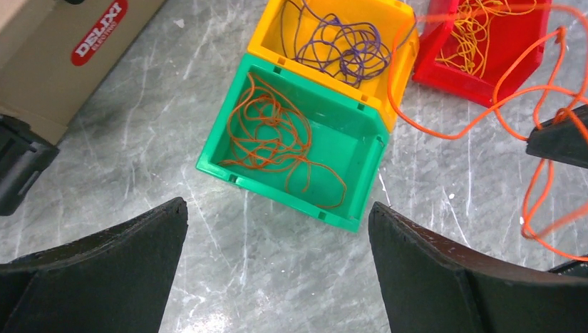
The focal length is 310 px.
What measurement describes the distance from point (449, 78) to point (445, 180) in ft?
0.419

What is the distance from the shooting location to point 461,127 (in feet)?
1.340

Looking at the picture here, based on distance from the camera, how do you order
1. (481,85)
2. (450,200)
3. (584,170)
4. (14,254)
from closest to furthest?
(14,254), (481,85), (450,200), (584,170)

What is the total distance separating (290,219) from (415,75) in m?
0.229

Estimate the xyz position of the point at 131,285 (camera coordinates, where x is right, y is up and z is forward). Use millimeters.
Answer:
(-52, -38, 96)

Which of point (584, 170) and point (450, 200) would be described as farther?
point (584, 170)

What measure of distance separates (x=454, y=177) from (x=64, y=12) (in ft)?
1.439

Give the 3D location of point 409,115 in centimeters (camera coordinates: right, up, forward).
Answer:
(14.9, 6.5, 39.8)

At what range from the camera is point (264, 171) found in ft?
1.170

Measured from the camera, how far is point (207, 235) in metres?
0.344

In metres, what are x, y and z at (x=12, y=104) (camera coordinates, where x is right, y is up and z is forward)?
(-0.218, 0.048, 0.234)

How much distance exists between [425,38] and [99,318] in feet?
1.347

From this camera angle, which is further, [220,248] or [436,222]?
[436,222]

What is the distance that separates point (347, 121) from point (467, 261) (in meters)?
0.272

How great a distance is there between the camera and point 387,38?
368 millimetres

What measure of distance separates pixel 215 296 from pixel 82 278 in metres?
0.293

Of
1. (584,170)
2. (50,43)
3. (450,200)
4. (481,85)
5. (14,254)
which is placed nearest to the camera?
(50,43)

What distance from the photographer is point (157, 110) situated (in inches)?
13.78

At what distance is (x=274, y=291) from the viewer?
1.145 ft

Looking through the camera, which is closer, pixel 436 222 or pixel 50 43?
pixel 50 43

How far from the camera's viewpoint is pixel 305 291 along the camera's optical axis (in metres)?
0.355

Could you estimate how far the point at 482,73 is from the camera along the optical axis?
416 mm

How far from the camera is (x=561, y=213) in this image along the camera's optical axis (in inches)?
16.48
